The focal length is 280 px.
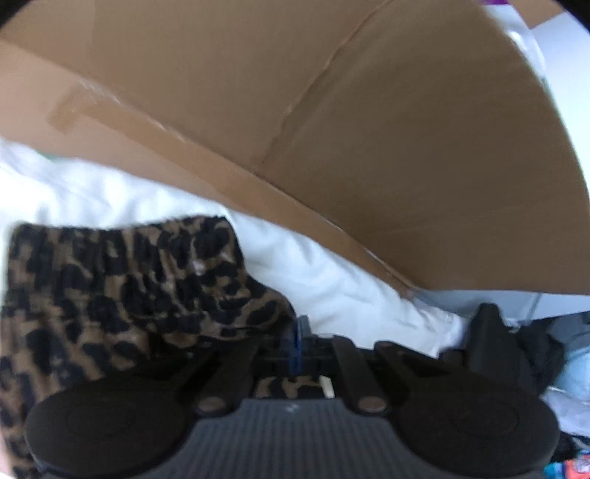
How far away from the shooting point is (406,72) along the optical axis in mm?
111

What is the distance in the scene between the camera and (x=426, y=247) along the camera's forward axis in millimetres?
220

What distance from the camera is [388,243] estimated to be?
248 millimetres

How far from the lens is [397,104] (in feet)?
0.420

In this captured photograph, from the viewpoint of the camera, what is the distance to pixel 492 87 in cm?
9.1

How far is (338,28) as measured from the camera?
0.105 metres

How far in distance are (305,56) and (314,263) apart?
0.145m

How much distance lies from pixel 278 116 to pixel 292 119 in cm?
1.2

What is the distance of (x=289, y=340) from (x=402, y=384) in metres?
0.053

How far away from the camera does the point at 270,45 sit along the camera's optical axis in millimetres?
134

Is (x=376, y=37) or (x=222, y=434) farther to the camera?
(x=376, y=37)

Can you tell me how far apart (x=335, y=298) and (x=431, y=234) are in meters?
0.095

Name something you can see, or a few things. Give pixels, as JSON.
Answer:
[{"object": "cardboard box", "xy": [331, 129]}, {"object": "leopard-print garment", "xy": [111, 295]}]

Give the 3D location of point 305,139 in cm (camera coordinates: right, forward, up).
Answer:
(0.9, 18.4, 8.5)

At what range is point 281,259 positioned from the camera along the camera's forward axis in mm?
197

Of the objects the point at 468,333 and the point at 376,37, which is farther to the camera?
the point at 468,333

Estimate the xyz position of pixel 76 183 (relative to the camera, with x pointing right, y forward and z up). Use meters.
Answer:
(-0.153, 0.142, 0.053)

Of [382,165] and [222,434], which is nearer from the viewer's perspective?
[222,434]
